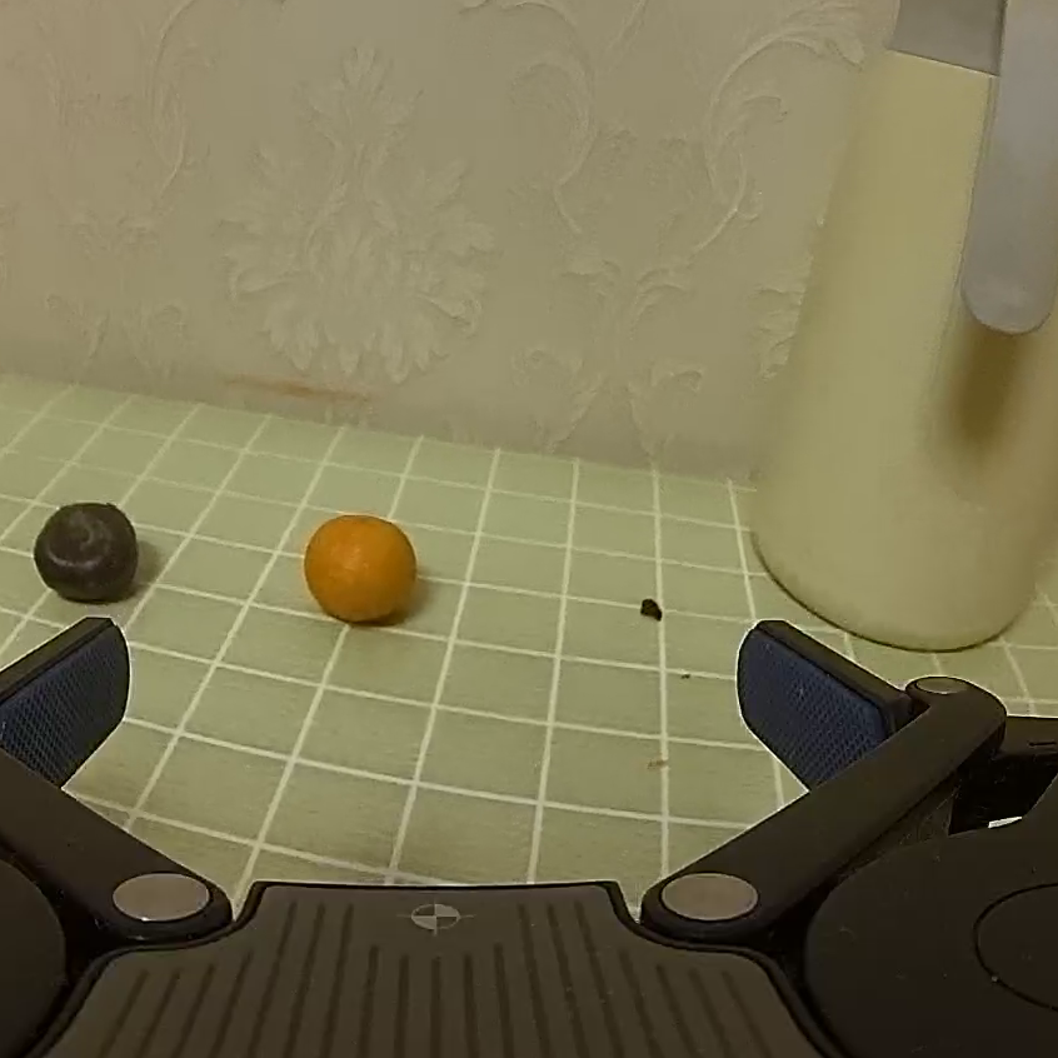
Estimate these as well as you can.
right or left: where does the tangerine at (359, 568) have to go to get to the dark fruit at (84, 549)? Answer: left
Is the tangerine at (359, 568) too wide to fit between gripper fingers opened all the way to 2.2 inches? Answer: No.
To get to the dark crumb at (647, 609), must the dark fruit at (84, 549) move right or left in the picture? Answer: right
